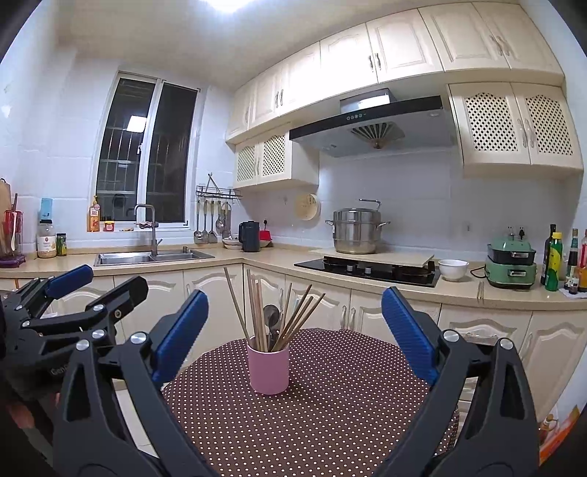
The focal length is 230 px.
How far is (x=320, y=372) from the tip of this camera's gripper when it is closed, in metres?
0.43

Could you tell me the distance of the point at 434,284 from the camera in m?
0.81

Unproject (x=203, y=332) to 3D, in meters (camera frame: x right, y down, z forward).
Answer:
(-0.594, 0.694, 1.278)

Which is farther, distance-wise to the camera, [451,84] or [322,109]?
[322,109]

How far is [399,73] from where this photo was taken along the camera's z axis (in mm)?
884

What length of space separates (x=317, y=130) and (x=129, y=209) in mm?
1548

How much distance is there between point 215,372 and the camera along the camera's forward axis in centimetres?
41.5

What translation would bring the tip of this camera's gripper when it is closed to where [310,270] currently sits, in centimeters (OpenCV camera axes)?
(8.0, 19.5, 104.2)

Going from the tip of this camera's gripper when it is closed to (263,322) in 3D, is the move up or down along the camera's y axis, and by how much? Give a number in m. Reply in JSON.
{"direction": "down", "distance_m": 0.164}

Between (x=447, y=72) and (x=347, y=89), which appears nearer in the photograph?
(x=447, y=72)

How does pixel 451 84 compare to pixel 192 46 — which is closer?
pixel 451 84

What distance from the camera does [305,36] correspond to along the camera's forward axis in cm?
121.0

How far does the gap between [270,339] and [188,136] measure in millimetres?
1973

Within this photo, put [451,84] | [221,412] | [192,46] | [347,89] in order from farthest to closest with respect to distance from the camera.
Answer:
[192,46] > [347,89] > [451,84] > [221,412]

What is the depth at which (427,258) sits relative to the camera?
1.02m

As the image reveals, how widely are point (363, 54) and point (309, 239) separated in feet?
4.76

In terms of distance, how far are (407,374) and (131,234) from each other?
6.077ft

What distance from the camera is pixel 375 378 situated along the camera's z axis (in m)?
0.40

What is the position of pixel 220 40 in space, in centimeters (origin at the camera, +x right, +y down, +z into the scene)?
(-57.2, -142.7, 122.7)

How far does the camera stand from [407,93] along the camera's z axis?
0.99 m

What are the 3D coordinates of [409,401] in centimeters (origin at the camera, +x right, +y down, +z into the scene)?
(22.5, 34.4, 30.0)

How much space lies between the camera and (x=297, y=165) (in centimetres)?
160.8

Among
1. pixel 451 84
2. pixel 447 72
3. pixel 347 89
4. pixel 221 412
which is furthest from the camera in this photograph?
pixel 347 89

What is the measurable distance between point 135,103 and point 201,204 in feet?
3.79

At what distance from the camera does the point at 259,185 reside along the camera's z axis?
1906 mm

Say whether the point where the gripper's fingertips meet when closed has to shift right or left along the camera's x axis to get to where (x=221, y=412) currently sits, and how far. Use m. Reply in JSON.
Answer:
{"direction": "left", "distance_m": 0.135}

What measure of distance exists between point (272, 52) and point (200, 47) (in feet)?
1.99
